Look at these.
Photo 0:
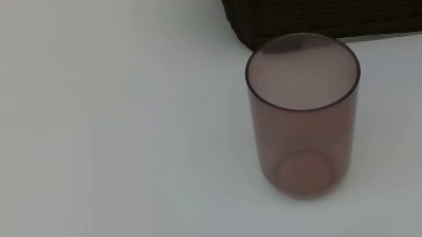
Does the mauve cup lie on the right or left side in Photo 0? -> right
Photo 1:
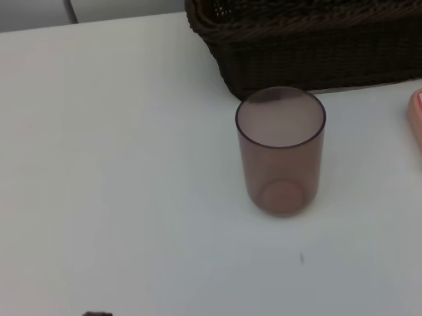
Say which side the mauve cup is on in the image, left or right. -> right
